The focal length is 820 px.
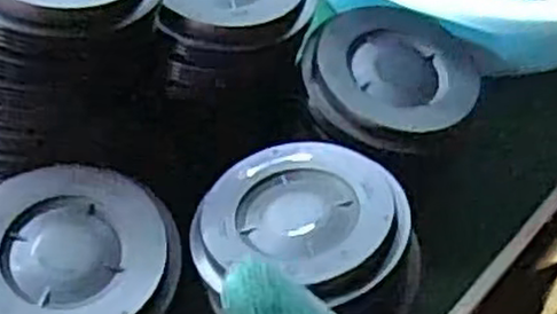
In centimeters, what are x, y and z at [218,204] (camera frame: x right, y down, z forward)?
(-3.5, 2.7, 47.6)

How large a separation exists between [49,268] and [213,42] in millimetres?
174

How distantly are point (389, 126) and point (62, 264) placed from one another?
215 millimetres

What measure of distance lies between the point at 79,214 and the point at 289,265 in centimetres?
12.4

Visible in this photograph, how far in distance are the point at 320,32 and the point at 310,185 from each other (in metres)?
0.120

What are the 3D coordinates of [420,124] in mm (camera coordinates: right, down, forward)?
(90, -21, 523)

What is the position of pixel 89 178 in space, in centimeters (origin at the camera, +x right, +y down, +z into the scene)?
(-11.0, 1.2, 48.1)

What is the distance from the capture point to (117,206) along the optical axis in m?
0.472

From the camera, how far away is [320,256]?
444mm

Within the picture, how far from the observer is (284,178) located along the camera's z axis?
0.488 meters

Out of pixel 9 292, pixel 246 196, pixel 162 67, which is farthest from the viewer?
pixel 162 67

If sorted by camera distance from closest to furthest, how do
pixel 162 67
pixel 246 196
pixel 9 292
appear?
pixel 9 292
pixel 246 196
pixel 162 67

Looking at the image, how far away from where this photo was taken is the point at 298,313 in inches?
7.82

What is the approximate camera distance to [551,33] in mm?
544

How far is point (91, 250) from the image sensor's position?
0.457m

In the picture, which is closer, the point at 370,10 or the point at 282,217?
the point at 282,217

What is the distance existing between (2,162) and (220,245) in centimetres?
15.8

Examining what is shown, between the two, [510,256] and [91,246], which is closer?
[91,246]

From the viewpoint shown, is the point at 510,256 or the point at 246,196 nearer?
the point at 246,196

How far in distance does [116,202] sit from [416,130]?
0.191m

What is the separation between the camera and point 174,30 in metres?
0.510

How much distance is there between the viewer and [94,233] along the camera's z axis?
1.519 feet

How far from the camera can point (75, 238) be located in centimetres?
45.9
